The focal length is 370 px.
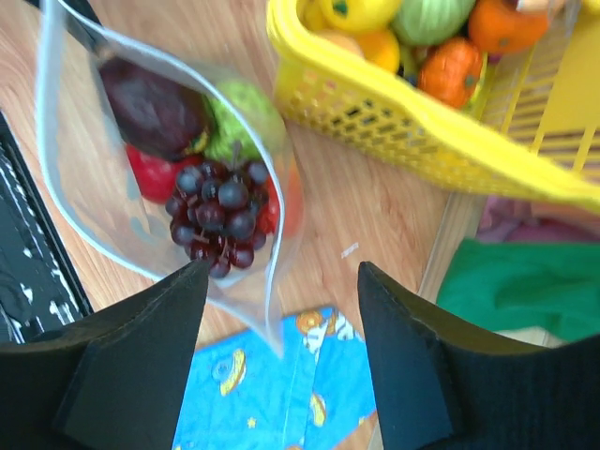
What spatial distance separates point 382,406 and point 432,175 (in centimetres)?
34.8

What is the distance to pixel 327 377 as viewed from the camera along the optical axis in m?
0.453

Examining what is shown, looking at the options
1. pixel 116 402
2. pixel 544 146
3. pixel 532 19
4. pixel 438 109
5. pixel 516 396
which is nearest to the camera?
pixel 516 396

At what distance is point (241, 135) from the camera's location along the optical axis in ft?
0.931

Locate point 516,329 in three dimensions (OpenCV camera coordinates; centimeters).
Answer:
(30.5, 14.9, 50.3)

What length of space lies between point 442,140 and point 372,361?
0.458 ft

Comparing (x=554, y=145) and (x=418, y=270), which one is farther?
(x=418, y=270)

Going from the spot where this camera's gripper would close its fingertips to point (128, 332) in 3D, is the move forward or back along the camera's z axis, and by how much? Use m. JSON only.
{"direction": "back", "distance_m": 0.068}

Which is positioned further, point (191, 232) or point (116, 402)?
point (191, 232)

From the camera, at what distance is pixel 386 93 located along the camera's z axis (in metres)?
0.198

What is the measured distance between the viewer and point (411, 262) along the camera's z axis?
478 millimetres

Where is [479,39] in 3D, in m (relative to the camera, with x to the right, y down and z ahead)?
(0.194, -0.195, 0.384)

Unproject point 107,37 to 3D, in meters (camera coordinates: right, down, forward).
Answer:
(-0.110, -0.107, 0.210)

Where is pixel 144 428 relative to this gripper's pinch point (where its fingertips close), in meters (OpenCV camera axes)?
(-0.032, 0.032, -0.059)

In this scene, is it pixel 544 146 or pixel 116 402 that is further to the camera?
pixel 544 146

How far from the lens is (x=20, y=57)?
363 mm

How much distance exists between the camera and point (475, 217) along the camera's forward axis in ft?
1.435

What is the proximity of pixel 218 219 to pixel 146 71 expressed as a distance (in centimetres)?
10.8

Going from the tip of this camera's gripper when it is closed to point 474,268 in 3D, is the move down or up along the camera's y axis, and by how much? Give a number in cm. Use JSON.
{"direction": "down", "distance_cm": 2.6}

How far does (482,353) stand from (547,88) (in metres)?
0.443

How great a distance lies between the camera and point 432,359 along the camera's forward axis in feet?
0.228

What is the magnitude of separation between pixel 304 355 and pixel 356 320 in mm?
80

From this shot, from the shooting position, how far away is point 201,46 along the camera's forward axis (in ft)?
1.321

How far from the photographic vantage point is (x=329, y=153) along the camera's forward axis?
44.4 cm

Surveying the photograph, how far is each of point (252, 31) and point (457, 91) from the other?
0.242 meters

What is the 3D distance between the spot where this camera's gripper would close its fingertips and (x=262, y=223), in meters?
0.133

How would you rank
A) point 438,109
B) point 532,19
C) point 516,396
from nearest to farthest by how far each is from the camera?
point 516,396, point 438,109, point 532,19
